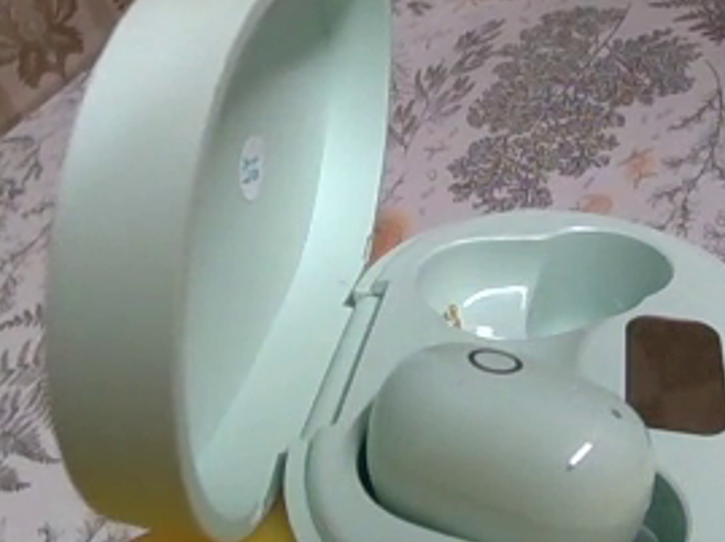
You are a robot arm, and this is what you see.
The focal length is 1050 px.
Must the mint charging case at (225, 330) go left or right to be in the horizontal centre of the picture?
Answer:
right
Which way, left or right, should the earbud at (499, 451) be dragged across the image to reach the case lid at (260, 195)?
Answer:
left
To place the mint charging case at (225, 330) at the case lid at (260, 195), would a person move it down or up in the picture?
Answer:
up
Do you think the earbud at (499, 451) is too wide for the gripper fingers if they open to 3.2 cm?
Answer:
no
